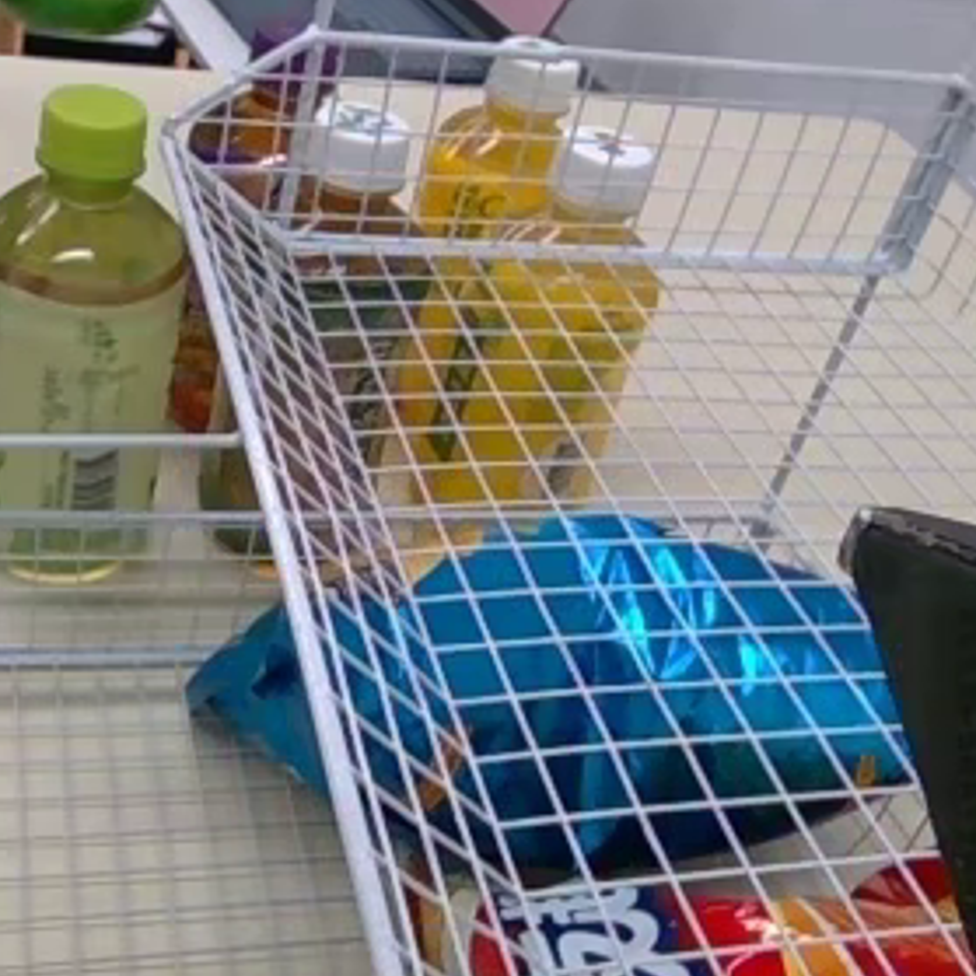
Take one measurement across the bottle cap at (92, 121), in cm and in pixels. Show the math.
Real span ≈ 2.7 cm
Endpoints: (92, 85), (92, 180)
Apparent span = 180 - 85 = 95 px
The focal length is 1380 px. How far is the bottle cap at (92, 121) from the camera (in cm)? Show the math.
Distance from the camera = focal length * real span / apparent span = 1380 * 2.7 / 95 = 39.2 cm
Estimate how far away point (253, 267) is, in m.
0.306
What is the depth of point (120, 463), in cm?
40.0
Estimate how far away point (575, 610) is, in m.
0.309
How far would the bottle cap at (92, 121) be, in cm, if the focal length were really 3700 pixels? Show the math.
Distance from the camera = focal length * real span / apparent span = 3700 * 2.7 / 95 = 105.2 cm
